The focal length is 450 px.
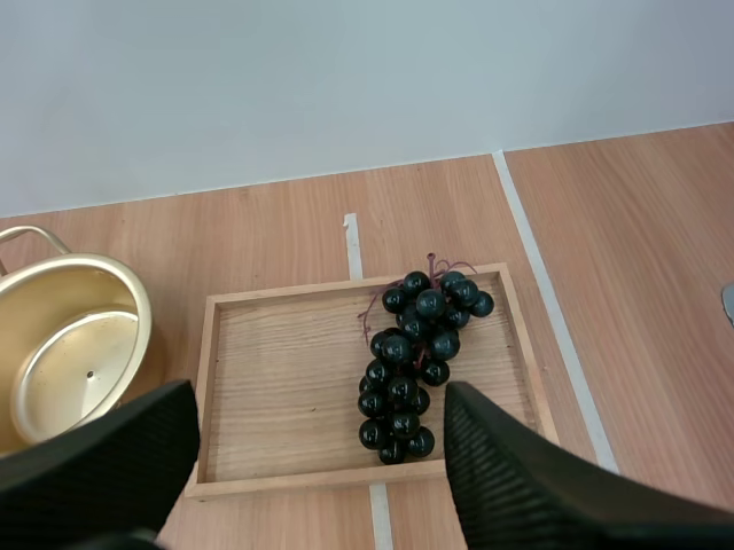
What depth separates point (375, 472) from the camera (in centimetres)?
30.3

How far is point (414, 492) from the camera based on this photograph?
31.6cm

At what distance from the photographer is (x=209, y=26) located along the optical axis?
0.338 meters

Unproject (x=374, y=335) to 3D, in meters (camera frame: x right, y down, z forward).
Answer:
(0.003, 0.043, 0.336)

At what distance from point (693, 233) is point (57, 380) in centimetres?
57.7

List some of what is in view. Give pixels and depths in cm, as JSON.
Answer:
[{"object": "wooden tray", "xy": [287, 378], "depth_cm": 35.9}, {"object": "grapes", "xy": [415, 367], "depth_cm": 31.9}]

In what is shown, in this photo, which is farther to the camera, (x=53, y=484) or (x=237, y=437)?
(x=237, y=437)

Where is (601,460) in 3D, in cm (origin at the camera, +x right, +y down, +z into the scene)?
(16.5, 13.0, 31.6)

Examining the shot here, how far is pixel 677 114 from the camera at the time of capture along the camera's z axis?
45.6 cm

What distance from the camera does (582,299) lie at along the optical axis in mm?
381

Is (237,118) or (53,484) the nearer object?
(53,484)

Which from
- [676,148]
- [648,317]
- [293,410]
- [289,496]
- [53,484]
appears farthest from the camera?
[676,148]

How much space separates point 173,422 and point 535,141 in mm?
463

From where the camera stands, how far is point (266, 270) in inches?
16.70

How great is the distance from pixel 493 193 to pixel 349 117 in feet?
0.529

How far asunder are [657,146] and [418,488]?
0.419 m

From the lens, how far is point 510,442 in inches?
3.12

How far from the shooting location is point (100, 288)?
15.20 inches
